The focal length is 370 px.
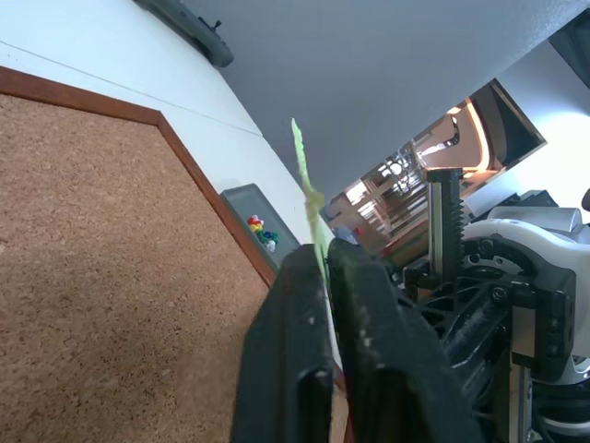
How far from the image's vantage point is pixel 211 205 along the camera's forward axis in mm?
281

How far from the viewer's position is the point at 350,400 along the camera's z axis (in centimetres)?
6.3

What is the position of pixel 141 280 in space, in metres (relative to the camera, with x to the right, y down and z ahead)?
(-0.072, 0.026, 0.172)

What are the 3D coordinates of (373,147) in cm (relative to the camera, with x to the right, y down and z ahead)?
(17.7, -17.3, 81.8)

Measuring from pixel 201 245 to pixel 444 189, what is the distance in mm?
153

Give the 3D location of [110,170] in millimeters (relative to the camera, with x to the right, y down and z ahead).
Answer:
(-103, -30, 202)

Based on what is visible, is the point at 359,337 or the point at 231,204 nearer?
the point at 359,337

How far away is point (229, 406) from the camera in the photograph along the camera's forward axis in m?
0.169

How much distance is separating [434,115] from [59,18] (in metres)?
0.706

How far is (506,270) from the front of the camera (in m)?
0.141

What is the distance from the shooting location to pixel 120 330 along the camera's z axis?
0.145m

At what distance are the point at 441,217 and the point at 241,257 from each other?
162 mm

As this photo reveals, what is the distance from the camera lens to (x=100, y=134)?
0.706ft

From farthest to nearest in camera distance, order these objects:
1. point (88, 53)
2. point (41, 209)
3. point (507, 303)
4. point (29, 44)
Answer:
point (88, 53) > point (29, 44) > point (41, 209) > point (507, 303)

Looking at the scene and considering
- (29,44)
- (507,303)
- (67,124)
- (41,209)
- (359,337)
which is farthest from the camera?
(29,44)

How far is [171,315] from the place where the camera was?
0.571ft

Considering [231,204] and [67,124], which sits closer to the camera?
[67,124]

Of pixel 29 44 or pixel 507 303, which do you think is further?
pixel 29 44

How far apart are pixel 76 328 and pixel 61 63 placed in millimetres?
201

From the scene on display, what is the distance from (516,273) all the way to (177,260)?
0.537 feet

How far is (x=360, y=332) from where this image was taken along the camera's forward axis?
62mm

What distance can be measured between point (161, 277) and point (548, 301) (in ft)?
0.541

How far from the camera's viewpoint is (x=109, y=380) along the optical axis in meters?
0.129
